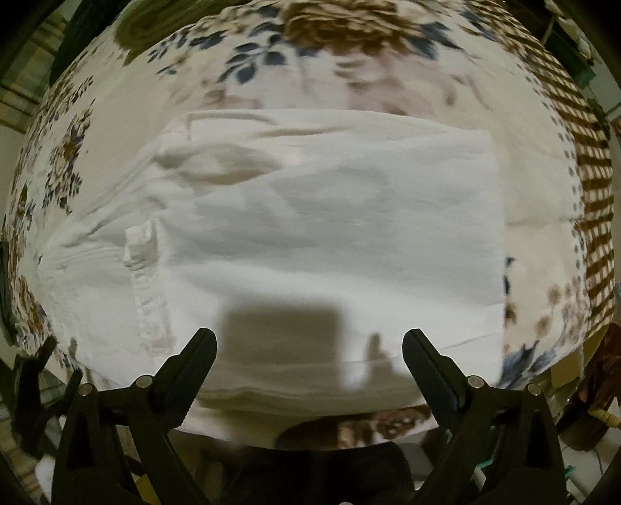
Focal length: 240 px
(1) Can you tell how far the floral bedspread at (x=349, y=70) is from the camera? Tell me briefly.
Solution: The camera is separated from the floral bedspread at (x=349, y=70) by 16.5 cm.
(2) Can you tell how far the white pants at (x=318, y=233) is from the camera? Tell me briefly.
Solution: The camera is separated from the white pants at (x=318, y=233) by 16.2 cm.
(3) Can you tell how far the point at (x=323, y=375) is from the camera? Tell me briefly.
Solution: The camera is separated from the point at (x=323, y=375) by 17.6 cm.
